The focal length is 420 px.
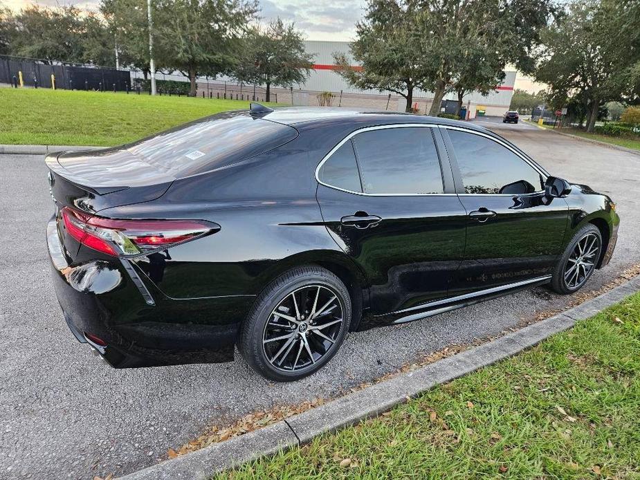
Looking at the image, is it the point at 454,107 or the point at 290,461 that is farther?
the point at 454,107

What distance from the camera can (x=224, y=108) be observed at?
75.6ft

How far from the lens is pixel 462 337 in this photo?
3371mm

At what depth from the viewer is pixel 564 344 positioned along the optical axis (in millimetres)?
3064

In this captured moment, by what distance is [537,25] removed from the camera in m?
26.4

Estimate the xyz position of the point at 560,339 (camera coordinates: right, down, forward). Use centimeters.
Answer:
(177, 74, 310)

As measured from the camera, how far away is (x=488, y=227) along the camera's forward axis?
3.21 metres

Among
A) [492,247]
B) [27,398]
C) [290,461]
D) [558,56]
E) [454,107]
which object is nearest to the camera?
[290,461]

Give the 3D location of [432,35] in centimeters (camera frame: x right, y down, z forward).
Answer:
(601, -1090, 2247)

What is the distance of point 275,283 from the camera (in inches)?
93.0

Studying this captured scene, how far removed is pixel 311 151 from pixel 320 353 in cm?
129

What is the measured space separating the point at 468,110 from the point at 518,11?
117 feet

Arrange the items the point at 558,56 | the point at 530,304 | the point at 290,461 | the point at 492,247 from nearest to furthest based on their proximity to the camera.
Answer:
1. the point at 290,461
2. the point at 492,247
3. the point at 530,304
4. the point at 558,56

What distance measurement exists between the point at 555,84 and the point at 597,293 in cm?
4459

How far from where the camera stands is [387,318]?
293cm

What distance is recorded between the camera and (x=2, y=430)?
214 cm

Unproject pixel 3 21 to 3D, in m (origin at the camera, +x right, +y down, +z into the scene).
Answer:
(-45.07, -31.12, 60.09)

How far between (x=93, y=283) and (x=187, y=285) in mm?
447

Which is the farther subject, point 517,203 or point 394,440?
point 517,203

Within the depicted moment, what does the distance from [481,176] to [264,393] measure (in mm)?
2258

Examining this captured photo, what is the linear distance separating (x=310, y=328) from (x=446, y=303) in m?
1.17

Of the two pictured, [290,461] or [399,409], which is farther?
[399,409]

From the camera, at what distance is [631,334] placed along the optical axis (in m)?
3.28
